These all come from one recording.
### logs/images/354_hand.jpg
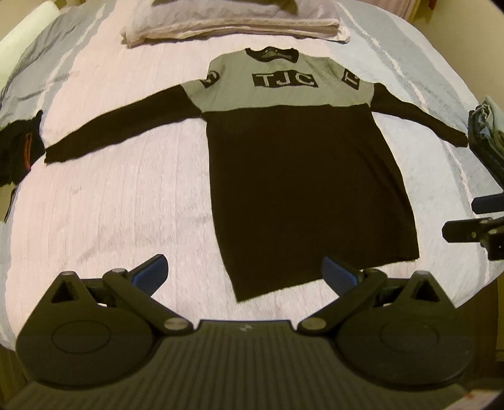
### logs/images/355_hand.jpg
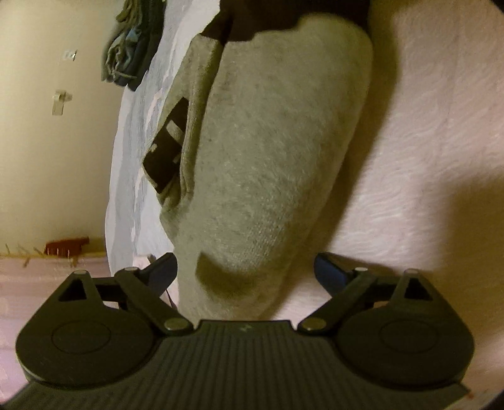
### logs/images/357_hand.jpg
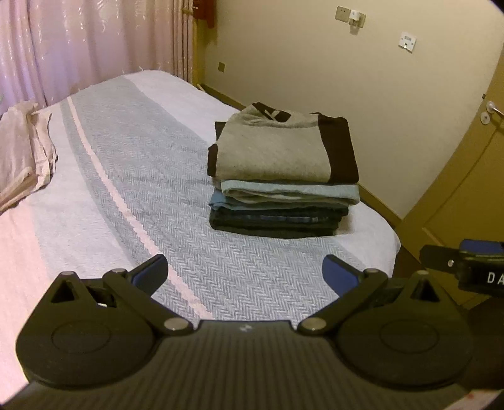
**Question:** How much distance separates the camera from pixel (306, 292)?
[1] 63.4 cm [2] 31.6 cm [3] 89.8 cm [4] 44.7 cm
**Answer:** 4

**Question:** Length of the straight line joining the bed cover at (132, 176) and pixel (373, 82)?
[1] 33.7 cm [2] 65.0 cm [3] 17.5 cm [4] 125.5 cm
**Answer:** 4

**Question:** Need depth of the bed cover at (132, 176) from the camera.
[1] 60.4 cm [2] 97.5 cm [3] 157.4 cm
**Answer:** 1

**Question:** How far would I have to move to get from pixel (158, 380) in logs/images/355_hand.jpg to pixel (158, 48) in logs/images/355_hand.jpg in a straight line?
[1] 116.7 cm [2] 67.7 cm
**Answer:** 2

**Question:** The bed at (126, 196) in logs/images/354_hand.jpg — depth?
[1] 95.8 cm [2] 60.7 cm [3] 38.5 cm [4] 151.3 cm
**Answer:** 3

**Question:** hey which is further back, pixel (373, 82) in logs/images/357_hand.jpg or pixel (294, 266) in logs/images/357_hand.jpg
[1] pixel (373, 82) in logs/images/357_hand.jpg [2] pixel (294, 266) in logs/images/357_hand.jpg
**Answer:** 1

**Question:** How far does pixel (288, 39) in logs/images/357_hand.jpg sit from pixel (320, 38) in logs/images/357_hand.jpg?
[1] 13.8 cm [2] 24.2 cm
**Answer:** 2

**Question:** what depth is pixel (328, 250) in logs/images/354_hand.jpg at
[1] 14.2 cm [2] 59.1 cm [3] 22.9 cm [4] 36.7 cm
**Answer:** 4

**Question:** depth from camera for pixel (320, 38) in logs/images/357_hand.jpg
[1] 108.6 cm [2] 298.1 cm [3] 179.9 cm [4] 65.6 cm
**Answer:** 1

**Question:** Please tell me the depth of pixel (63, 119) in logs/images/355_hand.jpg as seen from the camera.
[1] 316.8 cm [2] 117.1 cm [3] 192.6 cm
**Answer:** 2

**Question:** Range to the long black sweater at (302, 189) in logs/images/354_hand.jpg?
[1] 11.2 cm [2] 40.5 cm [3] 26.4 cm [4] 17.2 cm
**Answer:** 2

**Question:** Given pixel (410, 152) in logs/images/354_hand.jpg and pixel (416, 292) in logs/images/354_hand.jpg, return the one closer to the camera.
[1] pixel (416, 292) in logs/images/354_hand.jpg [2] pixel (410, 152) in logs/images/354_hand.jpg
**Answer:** 1

